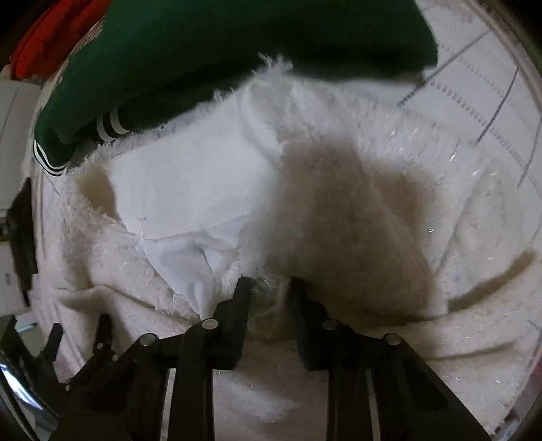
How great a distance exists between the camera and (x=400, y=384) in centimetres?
4.3

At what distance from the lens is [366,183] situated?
9.1 centimetres
